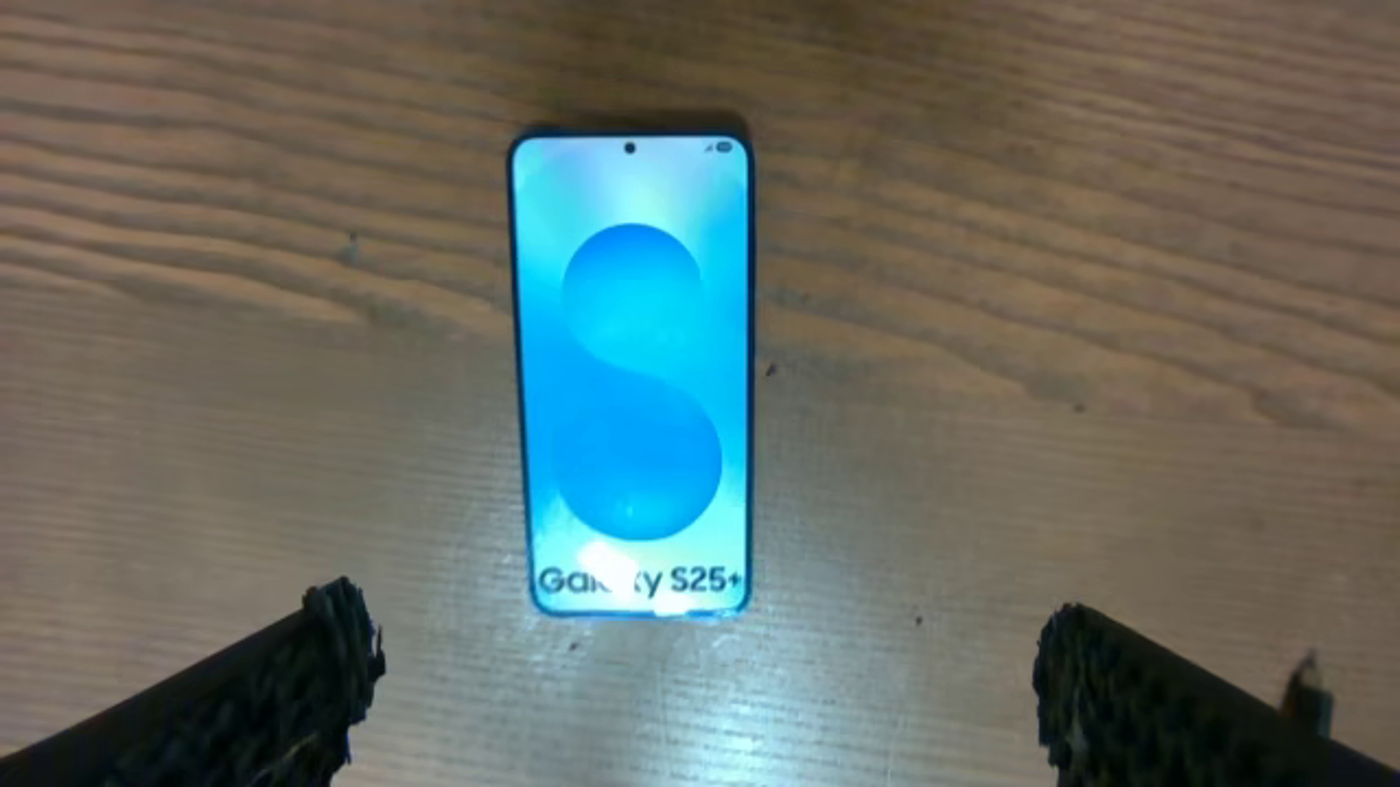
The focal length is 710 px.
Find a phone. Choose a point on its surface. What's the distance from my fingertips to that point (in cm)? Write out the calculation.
Where the fingertips would meet: pixel (698, 646), depth ≈ 9.5 cm
Phone: pixel (628, 200), depth ≈ 21.4 cm
Forward = object depth - fingertip depth = 21.4 - 9.5 = 11.9 cm
Right of the fingertips ≈ -2.2 cm
Down from the fingertips ≈ -9.2 cm
Distance = √(forward² + right² + down²) = √(11.9² + (-2.2)² + (-9.2)²) = 15.2 cm
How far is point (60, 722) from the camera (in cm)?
24.9
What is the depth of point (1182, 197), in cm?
22.8
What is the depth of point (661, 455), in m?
0.229
